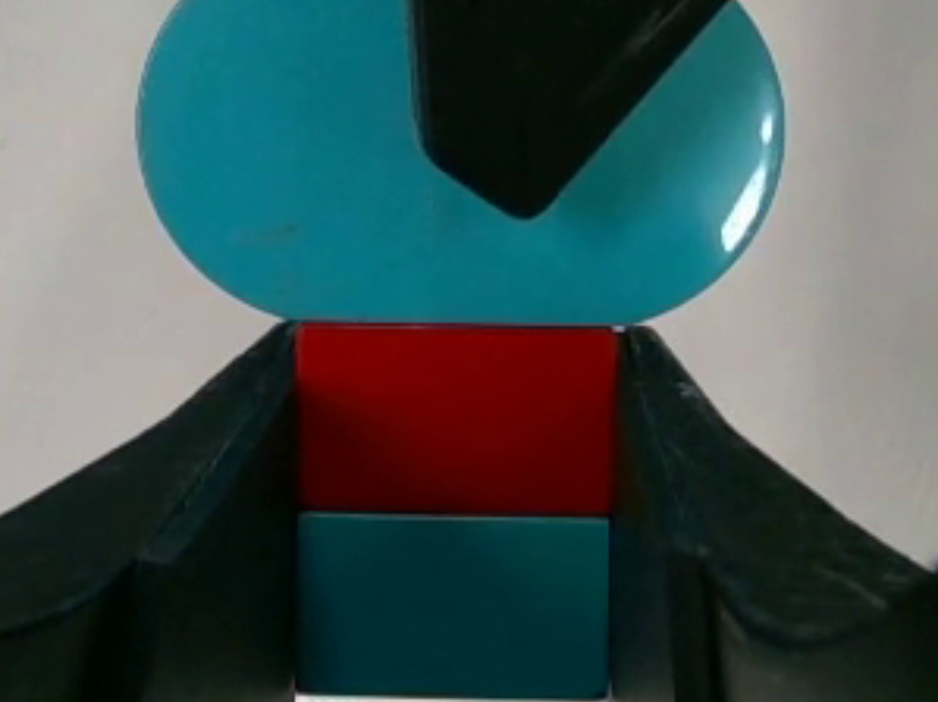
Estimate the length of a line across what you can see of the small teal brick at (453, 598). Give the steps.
Physical size ≈ 1.8 cm
Edge pixels: (453, 518), (453, 697)
Size in the image = 697 - 518 = 179 px
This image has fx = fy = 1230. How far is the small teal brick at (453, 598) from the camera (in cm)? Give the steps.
Distance from the camera = focal length * physical size / size in the image = 1230 * 1.8 / 179 = 12.4 cm
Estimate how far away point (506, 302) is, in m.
0.116
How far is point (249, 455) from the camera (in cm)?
10.5
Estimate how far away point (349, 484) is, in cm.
12.0
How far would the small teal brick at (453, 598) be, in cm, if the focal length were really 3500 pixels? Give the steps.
Distance from the camera = focal length * physical size / size in the image = 3500 * 1.8 / 179 = 35.2 cm
